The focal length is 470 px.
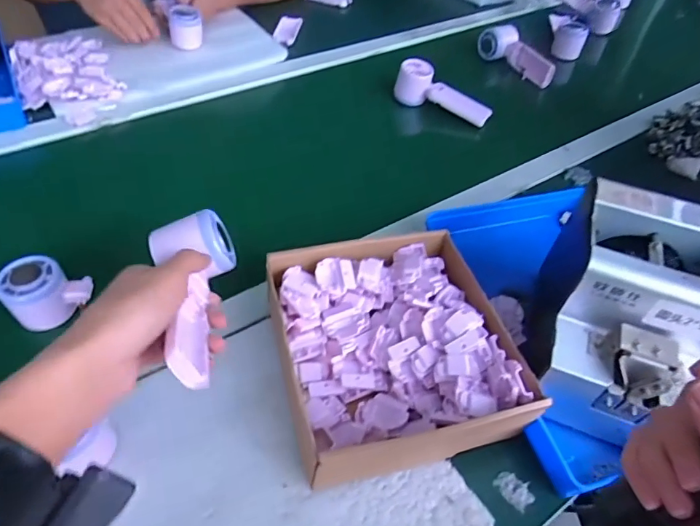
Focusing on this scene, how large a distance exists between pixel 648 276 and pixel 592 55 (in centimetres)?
95.7

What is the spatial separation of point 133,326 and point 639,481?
28.5 centimetres

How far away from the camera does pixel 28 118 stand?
71.0cm

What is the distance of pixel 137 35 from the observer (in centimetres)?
82.5

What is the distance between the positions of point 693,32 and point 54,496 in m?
1.808

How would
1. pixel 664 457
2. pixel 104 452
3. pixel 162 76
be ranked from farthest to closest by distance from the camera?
1. pixel 162 76
2. pixel 104 452
3. pixel 664 457

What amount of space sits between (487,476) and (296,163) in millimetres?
682

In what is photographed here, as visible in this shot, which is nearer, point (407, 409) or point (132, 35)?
point (407, 409)

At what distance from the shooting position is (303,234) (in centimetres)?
94.1

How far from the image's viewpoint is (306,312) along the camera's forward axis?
42.7 centimetres

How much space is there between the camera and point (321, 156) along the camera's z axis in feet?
3.008

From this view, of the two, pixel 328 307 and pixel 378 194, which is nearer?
pixel 328 307

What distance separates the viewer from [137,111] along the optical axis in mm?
754

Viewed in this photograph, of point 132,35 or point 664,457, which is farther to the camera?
point 132,35

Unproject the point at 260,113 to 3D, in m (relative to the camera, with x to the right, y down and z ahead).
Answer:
(-0.173, -0.287, 0.905)

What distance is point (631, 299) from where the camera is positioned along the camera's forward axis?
1.215ft

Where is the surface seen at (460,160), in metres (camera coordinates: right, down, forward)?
(0.186, -0.173, 0.796)

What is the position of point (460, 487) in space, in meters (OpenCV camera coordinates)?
(0.092, 0.185, 0.389)

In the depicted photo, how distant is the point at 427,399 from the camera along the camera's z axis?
0.411 m

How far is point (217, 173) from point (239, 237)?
0.132 meters

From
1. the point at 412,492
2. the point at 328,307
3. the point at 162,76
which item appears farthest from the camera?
the point at 162,76

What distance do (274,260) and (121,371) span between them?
0.198 meters

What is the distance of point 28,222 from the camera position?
0.787 meters
